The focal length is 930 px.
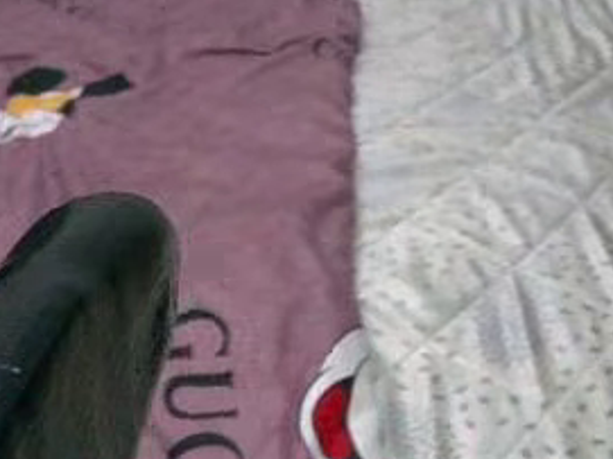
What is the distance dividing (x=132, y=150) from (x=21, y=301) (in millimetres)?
679

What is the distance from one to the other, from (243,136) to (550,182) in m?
0.245

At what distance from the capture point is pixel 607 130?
753mm

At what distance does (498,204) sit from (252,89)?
245 mm

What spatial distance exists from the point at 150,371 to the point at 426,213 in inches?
23.28

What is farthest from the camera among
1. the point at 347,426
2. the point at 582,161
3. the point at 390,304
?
the point at 582,161

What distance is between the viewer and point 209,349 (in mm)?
568

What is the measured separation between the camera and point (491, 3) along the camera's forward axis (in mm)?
944

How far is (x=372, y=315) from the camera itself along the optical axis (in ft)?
1.971

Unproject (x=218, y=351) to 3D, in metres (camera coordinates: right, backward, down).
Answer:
(-0.052, -0.565, 0.073)

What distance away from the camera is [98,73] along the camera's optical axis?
2.762ft

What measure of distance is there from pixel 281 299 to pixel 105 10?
1.544 feet

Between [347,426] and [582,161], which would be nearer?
[347,426]

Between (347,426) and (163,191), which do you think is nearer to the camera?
(347,426)

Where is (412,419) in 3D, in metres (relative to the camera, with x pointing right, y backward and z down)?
(0.062, -0.532, 0.110)

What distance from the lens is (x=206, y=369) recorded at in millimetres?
556

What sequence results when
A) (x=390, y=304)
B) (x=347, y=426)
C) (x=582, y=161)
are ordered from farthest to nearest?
(x=582, y=161) > (x=390, y=304) > (x=347, y=426)

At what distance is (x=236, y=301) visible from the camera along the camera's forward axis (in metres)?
0.592

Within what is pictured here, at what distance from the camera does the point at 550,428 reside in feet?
1.719

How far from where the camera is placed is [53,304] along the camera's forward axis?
0.076 meters

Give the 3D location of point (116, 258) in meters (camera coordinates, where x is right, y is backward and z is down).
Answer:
(-0.017, -0.088, 0.003)

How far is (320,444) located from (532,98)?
41.9 centimetres
